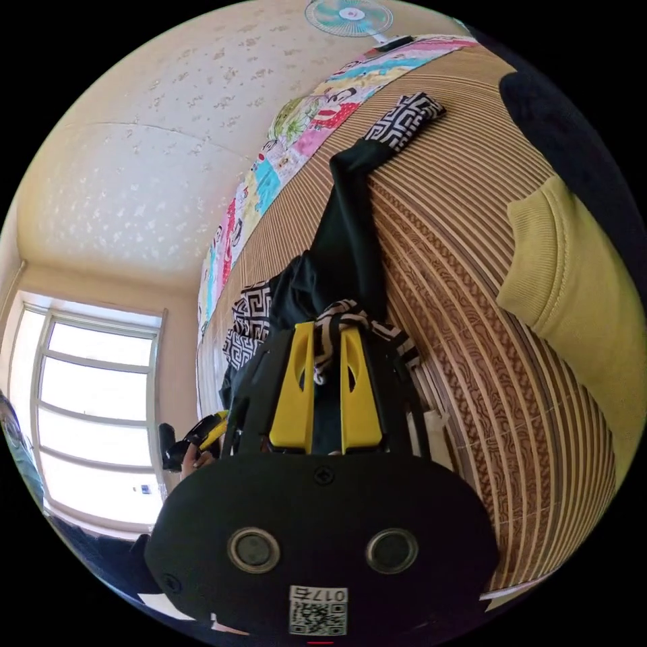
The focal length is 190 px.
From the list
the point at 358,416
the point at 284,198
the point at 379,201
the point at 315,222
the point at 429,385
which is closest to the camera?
the point at 358,416

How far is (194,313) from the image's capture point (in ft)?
5.943

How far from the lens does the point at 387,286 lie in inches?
8.98

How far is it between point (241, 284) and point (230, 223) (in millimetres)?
757

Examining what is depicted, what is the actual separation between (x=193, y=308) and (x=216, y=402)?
156.2cm

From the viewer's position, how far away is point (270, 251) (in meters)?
0.496

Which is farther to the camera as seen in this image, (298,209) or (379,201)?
(298,209)

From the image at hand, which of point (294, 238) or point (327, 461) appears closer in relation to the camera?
point (327, 461)

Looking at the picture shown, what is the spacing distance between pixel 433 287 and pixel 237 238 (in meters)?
0.897

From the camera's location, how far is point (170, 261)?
144.6 cm

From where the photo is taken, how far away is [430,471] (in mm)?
43

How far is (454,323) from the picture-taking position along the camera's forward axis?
0.164 m

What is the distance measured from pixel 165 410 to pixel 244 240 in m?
1.633

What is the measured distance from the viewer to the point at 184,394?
143.6cm

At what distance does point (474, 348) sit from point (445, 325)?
0.039 metres

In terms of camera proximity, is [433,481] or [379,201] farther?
[379,201]

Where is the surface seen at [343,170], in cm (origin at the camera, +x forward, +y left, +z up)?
(26.6, -4.0, 28.5)

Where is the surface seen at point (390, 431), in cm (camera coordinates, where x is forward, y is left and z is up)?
(6.1, -2.5, -3.7)

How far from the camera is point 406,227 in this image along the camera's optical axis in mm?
212

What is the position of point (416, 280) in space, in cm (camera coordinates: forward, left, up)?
(20.0, -11.1, 5.7)

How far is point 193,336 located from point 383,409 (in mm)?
2130

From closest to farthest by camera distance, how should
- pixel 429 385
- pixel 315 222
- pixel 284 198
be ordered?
pixel 429 385 → pixel 315 222 → pixel 284 198

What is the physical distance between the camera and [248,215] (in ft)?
2.476
